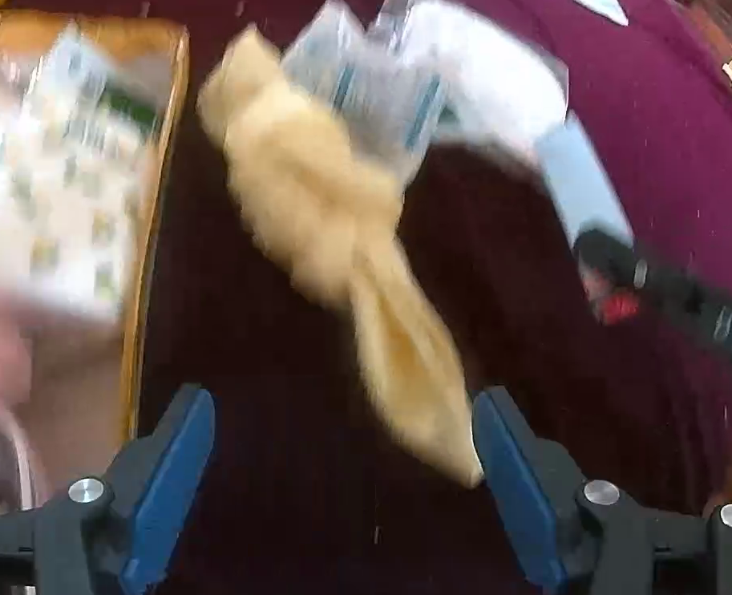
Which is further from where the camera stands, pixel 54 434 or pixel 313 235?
pixel 313 235

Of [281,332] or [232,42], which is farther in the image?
[232,42]

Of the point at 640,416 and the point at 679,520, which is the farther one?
the point at 640,416

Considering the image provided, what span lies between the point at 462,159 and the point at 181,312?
0.499 ft

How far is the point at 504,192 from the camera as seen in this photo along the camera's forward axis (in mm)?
233

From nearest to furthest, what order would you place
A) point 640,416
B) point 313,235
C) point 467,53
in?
1. point 313,235
2. point 640,416
3. point 467,53

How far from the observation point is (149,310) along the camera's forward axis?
0.531 feet

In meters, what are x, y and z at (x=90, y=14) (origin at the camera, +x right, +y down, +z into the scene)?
(-0.163, -0.166, 0.223)

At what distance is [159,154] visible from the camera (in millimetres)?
145

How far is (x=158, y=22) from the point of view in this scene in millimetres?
232

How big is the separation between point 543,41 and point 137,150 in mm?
321

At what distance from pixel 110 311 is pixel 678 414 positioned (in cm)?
24.5

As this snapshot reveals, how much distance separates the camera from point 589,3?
1.326ft

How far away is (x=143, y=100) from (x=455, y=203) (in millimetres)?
148

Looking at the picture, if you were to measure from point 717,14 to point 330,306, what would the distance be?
3.44 m

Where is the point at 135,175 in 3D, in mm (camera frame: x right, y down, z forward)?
(-73, -38, 141)

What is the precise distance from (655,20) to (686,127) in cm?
22.5

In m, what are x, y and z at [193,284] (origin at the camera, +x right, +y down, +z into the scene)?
(-0.062, -0.004, 0.171)

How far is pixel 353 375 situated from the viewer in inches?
6.80

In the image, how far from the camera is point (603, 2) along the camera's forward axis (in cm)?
42.0

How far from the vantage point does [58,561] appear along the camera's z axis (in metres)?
0.06

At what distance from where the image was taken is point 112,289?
122mm

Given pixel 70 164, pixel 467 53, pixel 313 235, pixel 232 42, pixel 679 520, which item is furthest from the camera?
pixel 467 53
